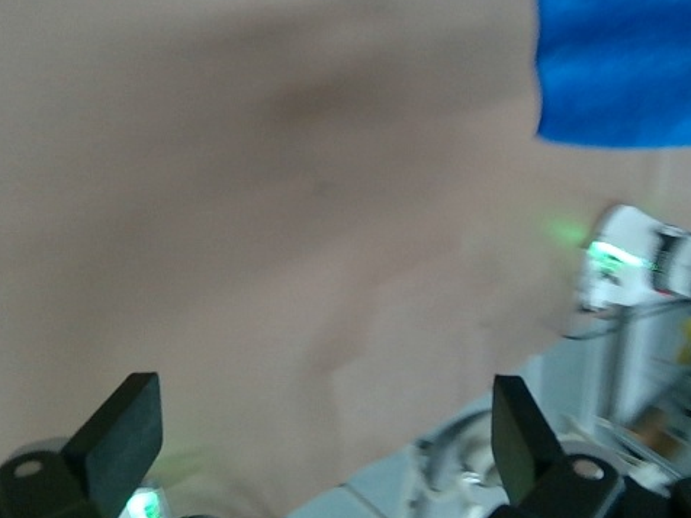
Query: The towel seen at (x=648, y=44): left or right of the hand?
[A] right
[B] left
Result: [A] right
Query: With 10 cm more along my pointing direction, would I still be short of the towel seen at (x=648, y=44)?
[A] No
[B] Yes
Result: [B] Yes
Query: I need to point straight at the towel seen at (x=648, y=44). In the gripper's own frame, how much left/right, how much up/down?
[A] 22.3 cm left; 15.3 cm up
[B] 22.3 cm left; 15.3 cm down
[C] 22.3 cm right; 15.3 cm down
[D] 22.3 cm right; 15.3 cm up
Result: [D] 22.3 cm right; 15.3 cm up
